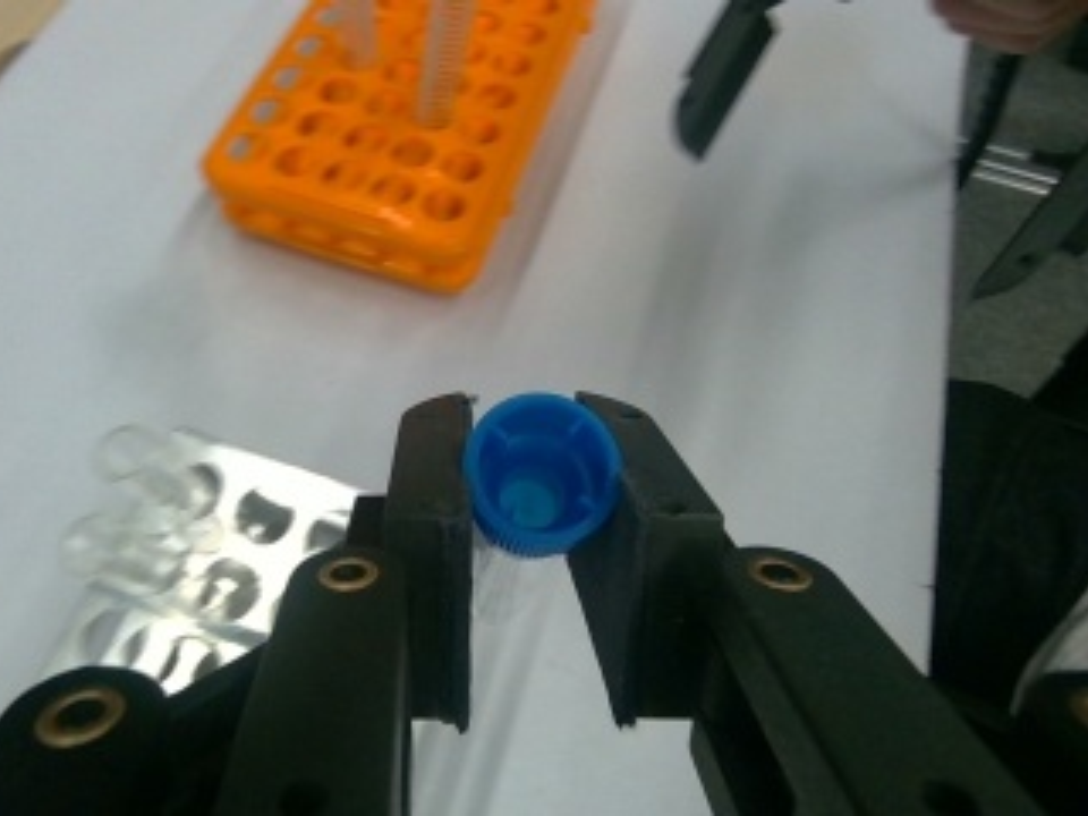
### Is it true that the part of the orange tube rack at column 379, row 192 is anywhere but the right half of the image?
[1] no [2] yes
2

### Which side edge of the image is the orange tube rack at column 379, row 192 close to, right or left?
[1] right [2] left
2

